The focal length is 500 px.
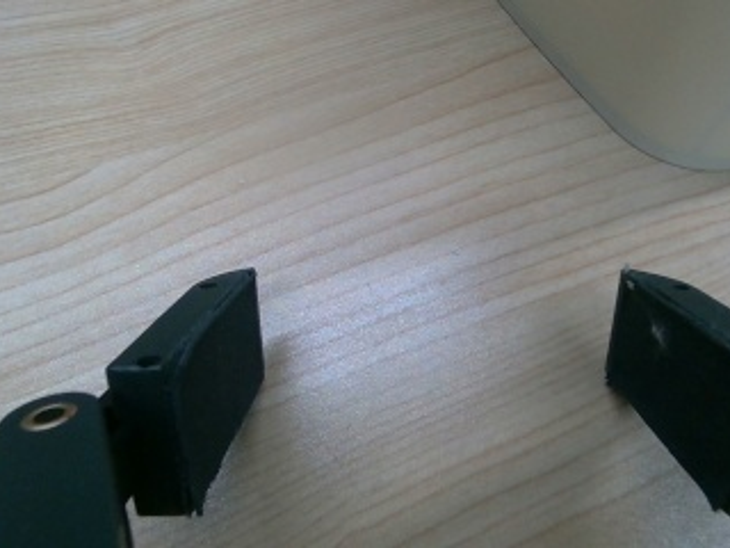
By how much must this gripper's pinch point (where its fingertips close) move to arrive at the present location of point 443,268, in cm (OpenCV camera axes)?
(0.8, -0.8, 3.1)

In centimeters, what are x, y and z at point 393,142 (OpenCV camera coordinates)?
(1.0, -4.3, 16.3)

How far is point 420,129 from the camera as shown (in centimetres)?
16.6

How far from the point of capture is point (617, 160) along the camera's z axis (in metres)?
0.160

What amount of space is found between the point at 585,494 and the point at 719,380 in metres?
0.059

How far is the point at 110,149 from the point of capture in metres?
0.163

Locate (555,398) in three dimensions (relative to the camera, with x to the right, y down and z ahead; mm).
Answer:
(50, 32, 126)

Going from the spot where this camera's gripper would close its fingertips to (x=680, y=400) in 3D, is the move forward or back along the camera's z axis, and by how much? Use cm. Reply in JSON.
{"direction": "back", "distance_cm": 3.3}

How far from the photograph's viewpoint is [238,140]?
164mm

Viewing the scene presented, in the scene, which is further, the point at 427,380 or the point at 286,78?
the point at 286,78

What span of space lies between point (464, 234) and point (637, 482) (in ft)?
0.260

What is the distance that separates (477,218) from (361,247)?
0.037m

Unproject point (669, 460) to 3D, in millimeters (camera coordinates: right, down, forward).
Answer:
(77, 47, 120)

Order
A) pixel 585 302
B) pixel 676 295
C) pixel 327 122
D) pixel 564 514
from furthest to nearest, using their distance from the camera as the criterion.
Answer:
pixel 327 122 → pixel 585 302 → pixel 564 514 → pixel 676 295

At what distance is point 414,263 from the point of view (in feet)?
0.472

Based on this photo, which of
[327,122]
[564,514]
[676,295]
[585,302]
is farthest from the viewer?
[327,122]

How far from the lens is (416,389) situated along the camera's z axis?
0.419ft

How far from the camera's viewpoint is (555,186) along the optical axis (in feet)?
0.511

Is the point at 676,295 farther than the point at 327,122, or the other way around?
the point at 327,122

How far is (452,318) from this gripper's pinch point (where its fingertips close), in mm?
27

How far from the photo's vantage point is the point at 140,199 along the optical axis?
154mm

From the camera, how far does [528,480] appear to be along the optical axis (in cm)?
11.8

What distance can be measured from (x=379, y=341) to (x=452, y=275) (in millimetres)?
29

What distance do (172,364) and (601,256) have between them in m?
0.125

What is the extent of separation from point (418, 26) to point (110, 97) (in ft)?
0.379

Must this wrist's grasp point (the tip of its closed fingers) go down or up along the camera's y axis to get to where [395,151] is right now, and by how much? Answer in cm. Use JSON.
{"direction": "up", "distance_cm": 4.6}

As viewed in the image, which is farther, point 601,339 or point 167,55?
point 167,55
